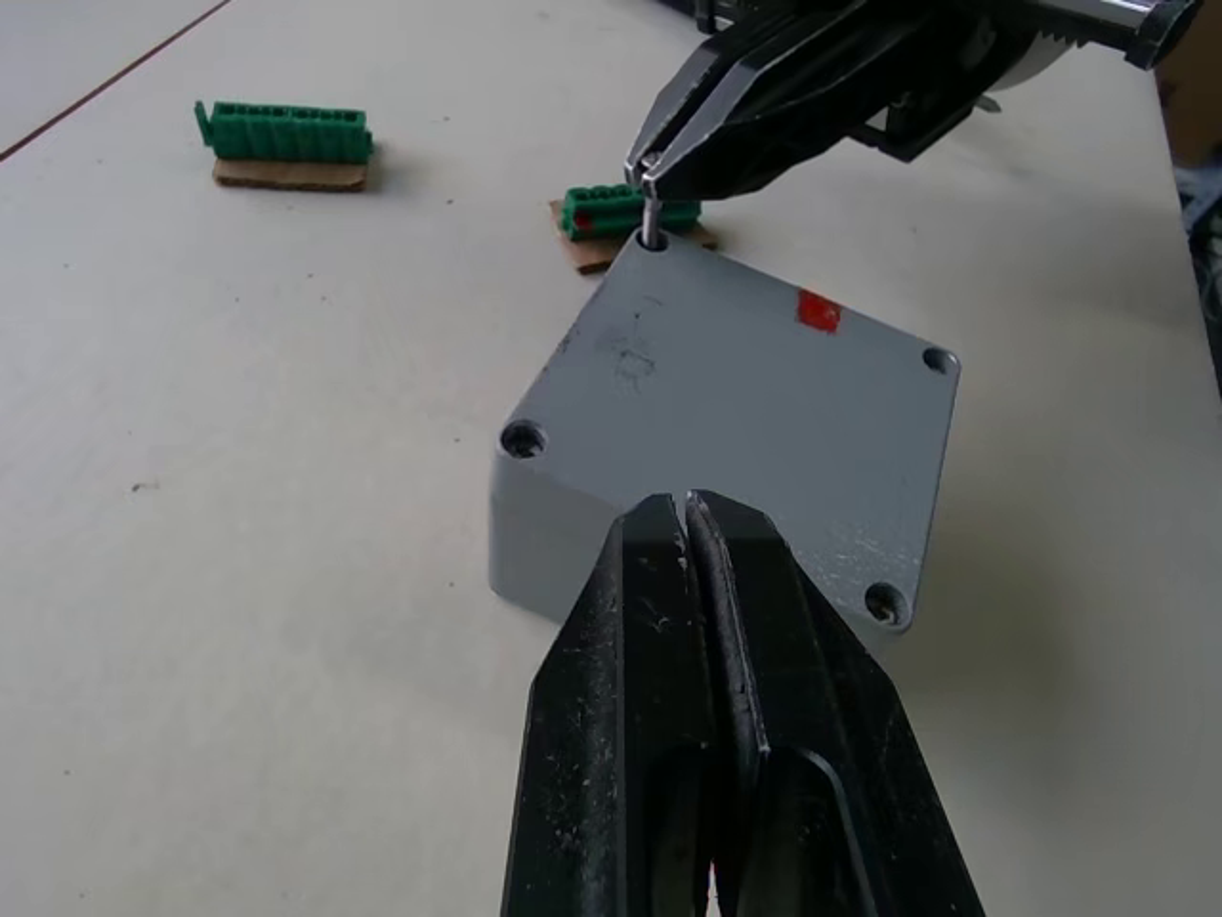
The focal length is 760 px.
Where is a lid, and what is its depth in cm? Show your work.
Position in the image: (764, 411)
Opposite edges: (566, 338), (934, 503)
Size in pixels = sqrt((934 - 566)^2 + (503 - 338)^2) = 403 px
Physical size ≈ 7.6 cm
Depth = focal length * physical size / size in pixels = 760 * 7.6 / 403 = 14.3 cm
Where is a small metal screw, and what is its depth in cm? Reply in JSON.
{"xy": [650, 222], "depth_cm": 16.2}
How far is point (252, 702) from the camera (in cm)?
15.2
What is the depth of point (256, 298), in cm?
20.9
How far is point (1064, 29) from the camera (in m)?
0.15
